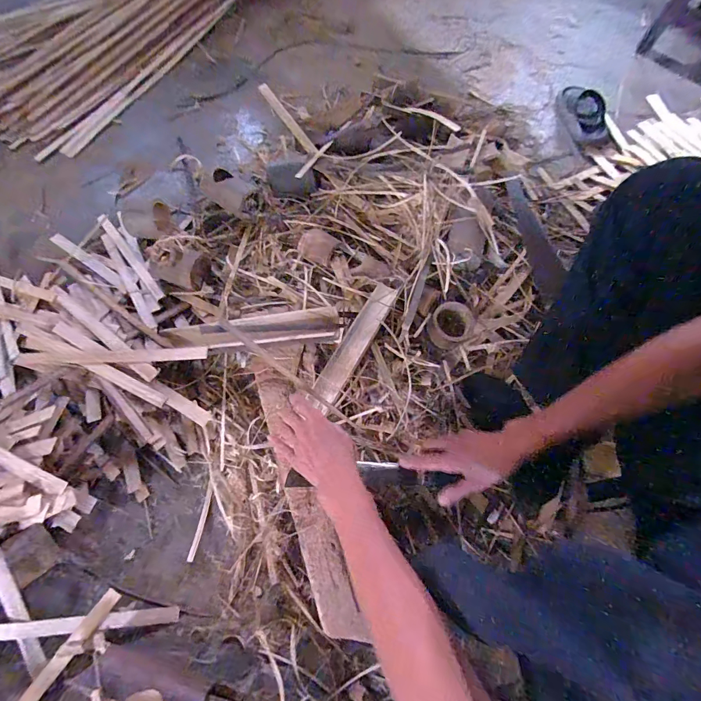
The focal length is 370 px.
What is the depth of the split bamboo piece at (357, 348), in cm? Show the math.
Edge pixels: (388, 286), (321, 398)
Real size ≈ 23.1 cm
Apparent size = √((388 - 321)² + (398 - 286)²) = 131 px
Depth = focal length · real size / apparent size = 370 · 23.1 / 131 = 65.2 cm
